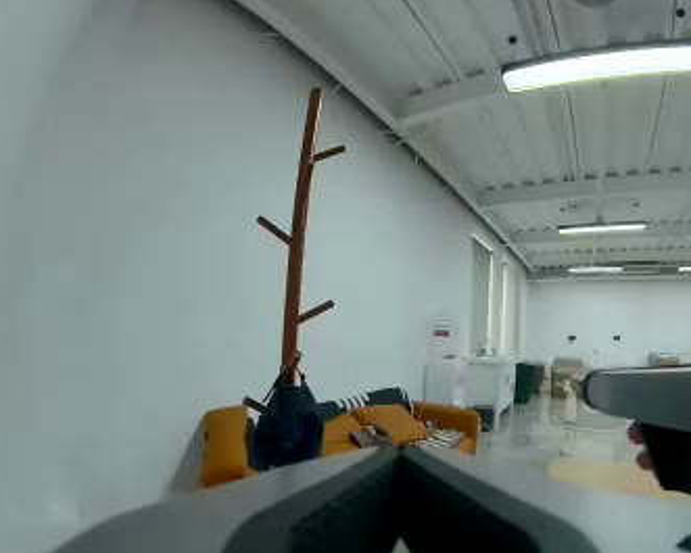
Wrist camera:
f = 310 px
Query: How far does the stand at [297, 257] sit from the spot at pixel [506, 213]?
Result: The distance from the spot at pixel [506, 213] to the stand at [297, 257] is 3.69 m.
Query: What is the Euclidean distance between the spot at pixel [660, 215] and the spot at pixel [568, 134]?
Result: The spot at pixel [568, 134] lies at a distance from the spot at pixel [660, 215] of about 2.20 m.
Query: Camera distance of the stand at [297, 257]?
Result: The depth of the stand at [297, 257] is 0.68 m.
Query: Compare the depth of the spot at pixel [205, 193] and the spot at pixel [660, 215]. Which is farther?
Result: Of the spot at pixel [205, 193] and the spot at pixel [660, 215], the camera is farther from the spot at pixel [660, 215].
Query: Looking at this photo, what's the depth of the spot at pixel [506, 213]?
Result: The spot at pixel [506, 213] is at a depth of 3.61 m.
